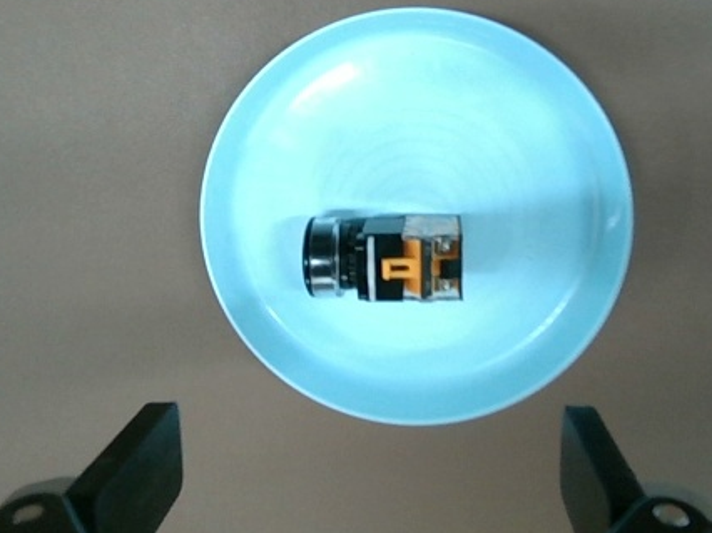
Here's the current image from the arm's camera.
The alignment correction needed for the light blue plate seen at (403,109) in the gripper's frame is 0.01m right and 0.09m up.
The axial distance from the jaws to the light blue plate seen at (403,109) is 0.12m.
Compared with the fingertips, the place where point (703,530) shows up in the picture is lower.
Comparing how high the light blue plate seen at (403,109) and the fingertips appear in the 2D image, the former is higher.
